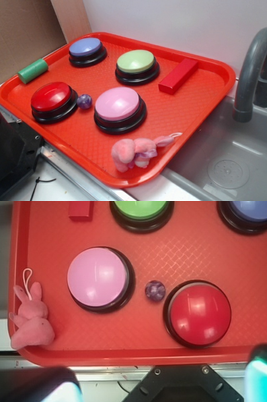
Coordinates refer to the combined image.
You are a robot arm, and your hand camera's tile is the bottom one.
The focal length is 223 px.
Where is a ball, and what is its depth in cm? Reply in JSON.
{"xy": [155, 291], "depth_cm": 26.9}
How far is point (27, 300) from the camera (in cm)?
27.2
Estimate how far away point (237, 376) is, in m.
0.286
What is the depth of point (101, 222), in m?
0.298
